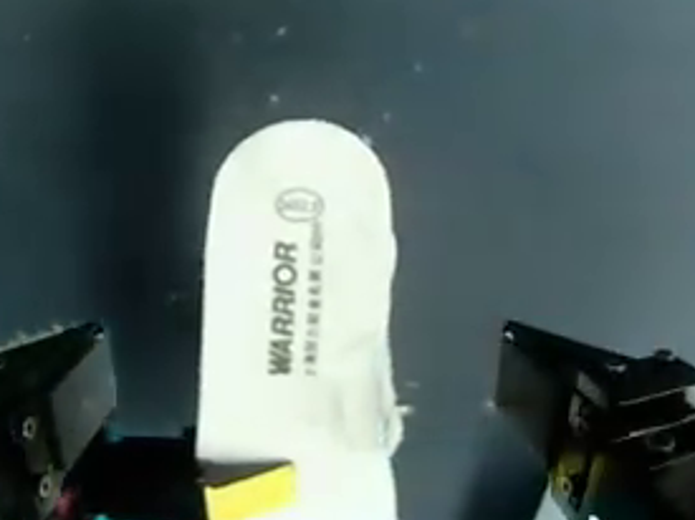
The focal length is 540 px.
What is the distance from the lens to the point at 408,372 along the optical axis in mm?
399

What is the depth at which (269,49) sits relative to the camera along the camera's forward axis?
30.3 cm

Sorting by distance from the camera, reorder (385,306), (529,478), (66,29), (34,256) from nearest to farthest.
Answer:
(385,306), (66,29), (34,256), (529,478)

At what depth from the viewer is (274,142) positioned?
181 millimetres

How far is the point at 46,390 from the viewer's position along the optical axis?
0.246ft

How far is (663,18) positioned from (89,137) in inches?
15.93

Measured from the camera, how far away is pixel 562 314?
38.2 centimetres

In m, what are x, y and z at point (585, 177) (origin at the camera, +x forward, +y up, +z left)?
(0.339, 0.050, -0.164)

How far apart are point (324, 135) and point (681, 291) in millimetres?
354

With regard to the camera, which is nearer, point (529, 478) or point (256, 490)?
point (256, 490)

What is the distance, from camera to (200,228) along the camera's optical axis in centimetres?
35.0

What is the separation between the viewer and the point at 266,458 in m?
0.206

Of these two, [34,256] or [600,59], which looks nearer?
[600,59]

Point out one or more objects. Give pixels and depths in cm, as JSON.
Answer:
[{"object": "insole", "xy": [296, 248], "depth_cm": 19.0}]

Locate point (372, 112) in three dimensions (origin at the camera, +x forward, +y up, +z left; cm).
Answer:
(32.0, 9.0, -1.6)

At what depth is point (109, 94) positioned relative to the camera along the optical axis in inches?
12.30

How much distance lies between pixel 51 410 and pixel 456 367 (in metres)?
0.352

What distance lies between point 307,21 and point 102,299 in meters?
0.250
